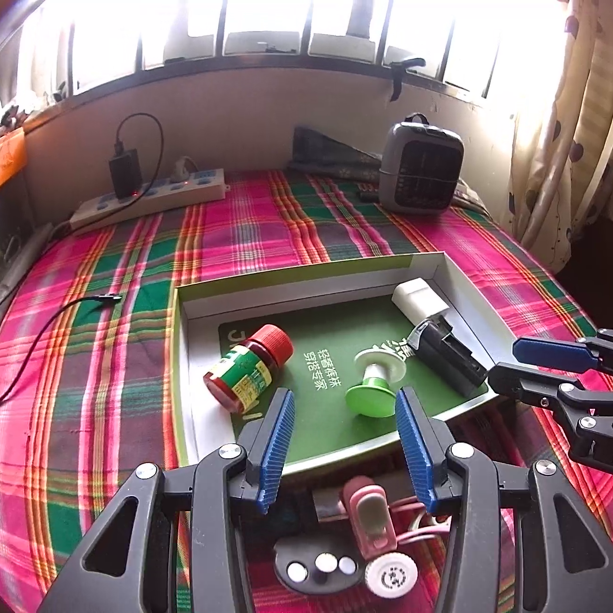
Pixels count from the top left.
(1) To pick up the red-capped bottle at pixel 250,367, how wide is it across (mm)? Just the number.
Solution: 31
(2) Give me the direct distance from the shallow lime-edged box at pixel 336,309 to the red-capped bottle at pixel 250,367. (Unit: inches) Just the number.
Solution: 4.0
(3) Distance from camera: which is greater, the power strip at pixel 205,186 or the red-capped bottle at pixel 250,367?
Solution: power strip
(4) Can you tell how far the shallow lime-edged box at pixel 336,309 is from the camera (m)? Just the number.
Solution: 0.242
